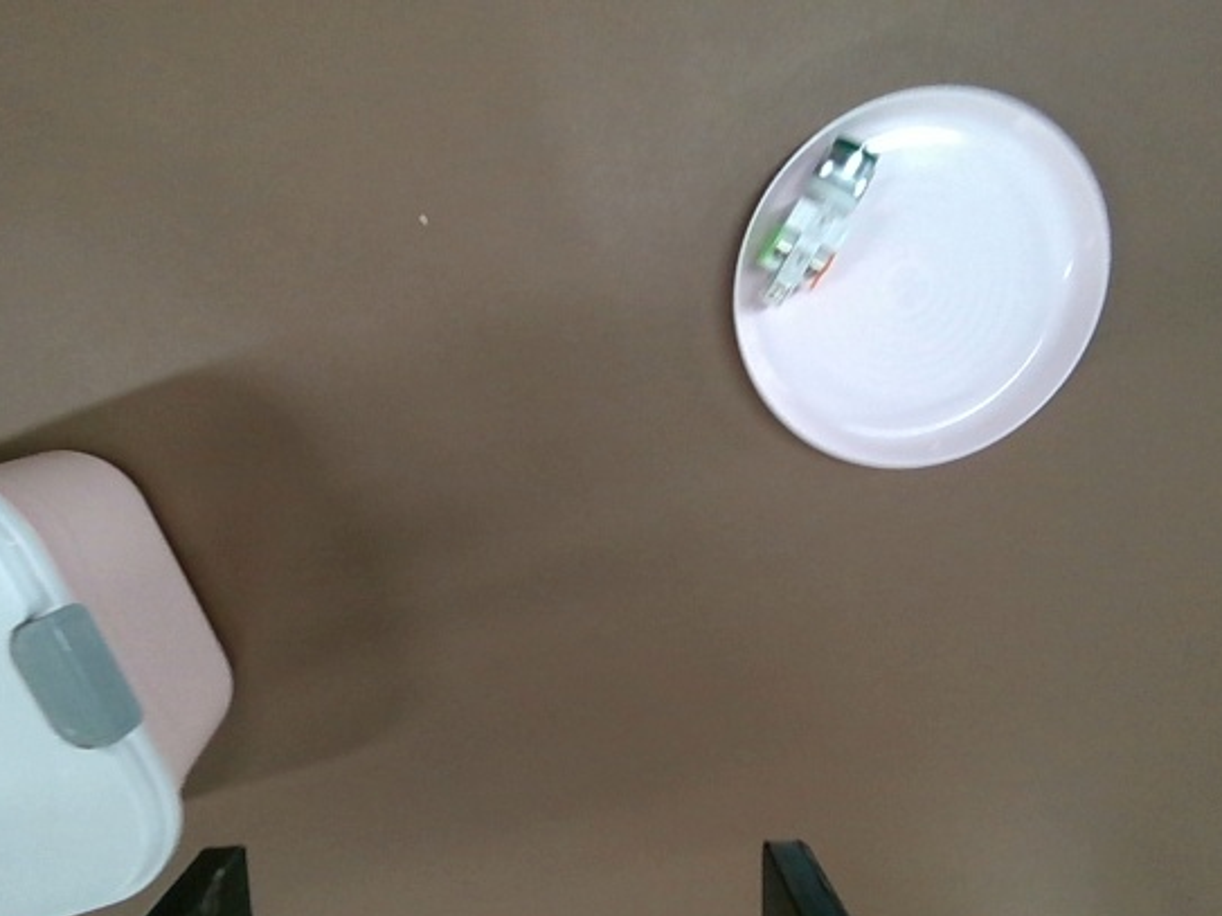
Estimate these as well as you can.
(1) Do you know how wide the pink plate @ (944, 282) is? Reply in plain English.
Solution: Probably around 0.186 meters.
